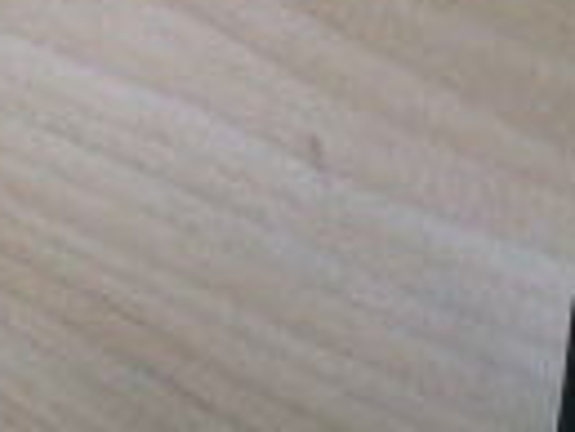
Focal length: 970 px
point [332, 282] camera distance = 15.4 centimeters
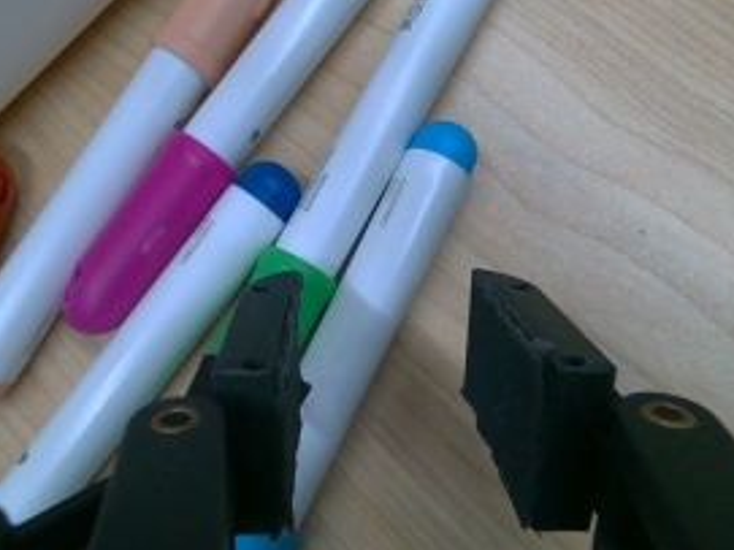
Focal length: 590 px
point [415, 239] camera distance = 11.9 centimeters
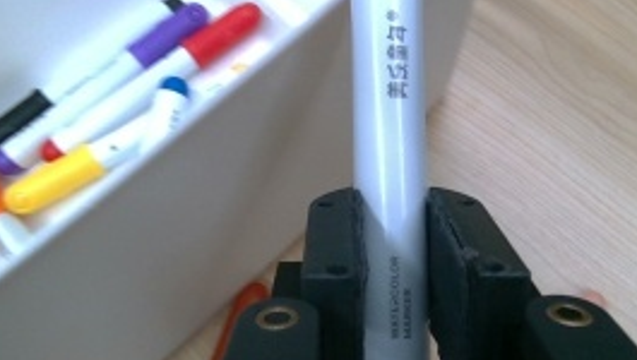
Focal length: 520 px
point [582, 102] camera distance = 26.7 centimeters
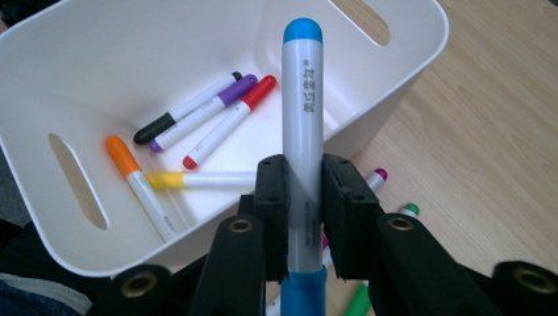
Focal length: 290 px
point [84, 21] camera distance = 20.2 centimeters
